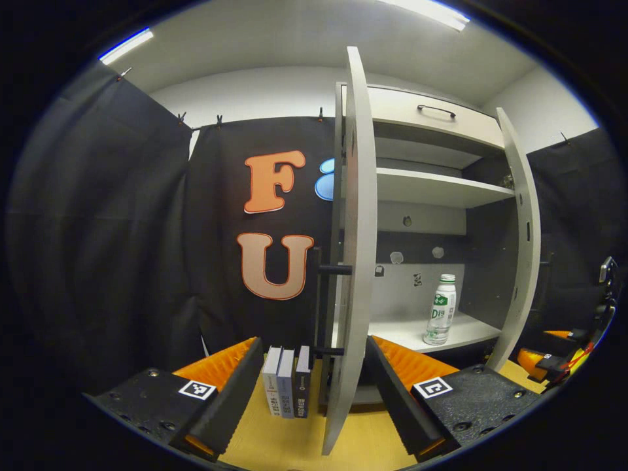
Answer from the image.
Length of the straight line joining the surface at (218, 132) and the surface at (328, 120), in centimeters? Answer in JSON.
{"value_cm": 55.6}
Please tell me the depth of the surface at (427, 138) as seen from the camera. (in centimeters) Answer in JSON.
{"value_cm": 45.7}
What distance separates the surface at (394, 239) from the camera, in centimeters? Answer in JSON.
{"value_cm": 66.3}
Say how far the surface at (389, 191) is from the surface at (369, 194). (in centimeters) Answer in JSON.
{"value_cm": 44.4}
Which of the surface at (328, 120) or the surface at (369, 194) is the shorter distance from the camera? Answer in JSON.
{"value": "surface at (369, 194)"}
